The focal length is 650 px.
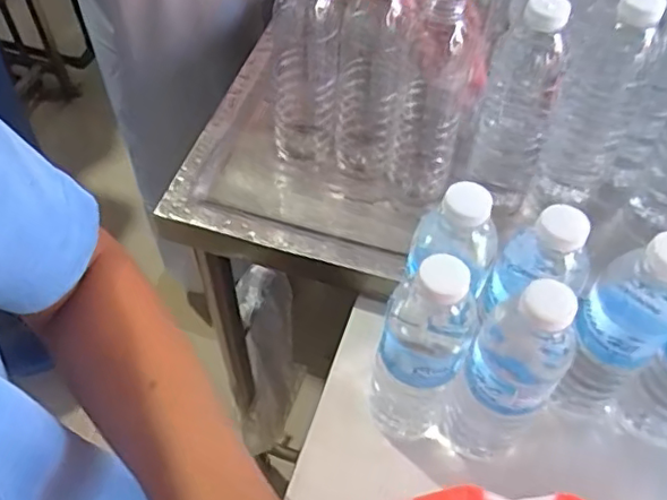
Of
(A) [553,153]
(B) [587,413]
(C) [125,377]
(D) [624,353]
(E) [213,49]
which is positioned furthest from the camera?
(E) [213,49]

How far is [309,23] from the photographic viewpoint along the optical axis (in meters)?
0.573

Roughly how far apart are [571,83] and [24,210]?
476mm

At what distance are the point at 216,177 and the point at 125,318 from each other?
13.96 inches

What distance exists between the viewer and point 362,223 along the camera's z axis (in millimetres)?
646

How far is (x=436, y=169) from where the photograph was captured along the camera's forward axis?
0.658 meters

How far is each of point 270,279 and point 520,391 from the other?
0.562 m

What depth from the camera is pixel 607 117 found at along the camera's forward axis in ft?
1.928

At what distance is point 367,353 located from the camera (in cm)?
59.9

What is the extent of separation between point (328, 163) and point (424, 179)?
0.329 feet

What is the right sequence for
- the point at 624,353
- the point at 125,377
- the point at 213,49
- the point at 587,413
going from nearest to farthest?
the point at 125,377 → the point at 624,353 → the point at 587,413 → the point at 213,49

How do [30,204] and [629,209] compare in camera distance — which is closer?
[30,204]

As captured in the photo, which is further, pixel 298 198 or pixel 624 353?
pixel 298 198

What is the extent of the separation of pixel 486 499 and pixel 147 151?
0.981 metres

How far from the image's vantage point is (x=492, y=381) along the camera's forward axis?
439 mm

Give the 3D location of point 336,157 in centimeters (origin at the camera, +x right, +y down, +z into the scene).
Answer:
(0.3, -9.7, 68.1)

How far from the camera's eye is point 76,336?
350 millimetres

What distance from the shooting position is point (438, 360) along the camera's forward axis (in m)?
0.435

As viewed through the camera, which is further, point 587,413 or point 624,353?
point 587,413

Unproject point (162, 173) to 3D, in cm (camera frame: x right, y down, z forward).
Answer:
(-31.3, -14.0, 116.8)

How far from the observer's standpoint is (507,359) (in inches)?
17.03

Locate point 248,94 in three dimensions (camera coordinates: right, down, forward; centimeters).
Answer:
(-10.0, -18.2, 75.6)

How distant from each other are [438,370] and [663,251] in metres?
0.160
